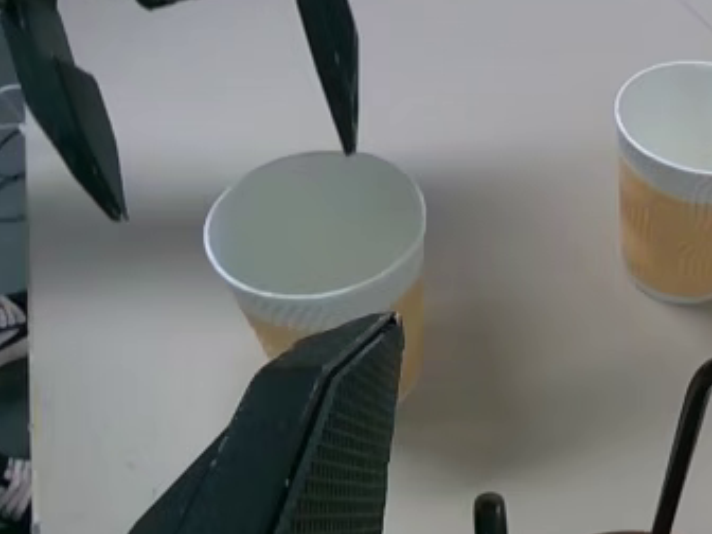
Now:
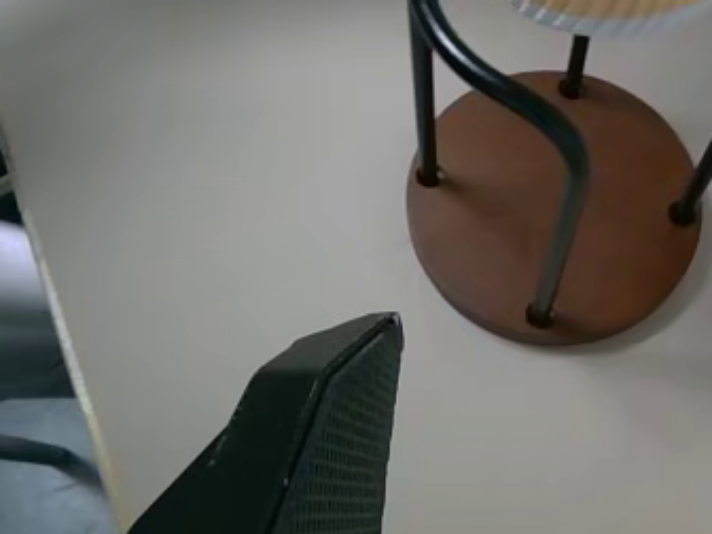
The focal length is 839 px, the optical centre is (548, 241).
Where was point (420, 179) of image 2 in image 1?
out of view
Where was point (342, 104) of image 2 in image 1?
out of view
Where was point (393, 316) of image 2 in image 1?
on the gripper
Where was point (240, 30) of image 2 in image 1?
hidden
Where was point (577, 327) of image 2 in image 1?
out of view
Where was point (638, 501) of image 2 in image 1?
out of view
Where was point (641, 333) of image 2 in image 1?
out of view
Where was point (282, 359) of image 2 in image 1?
on the gripper
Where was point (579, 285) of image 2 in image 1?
out of view
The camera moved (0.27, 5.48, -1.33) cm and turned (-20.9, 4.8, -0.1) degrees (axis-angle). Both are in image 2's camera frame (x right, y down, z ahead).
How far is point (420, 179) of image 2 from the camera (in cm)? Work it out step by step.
Same point in image 1: out of view, so can't triangulate
Depth ≈ 28.8 cm
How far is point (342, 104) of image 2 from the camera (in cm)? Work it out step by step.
Same point in image 1: out of view, so can't triangulate
Depth ≈ 31.2 cm
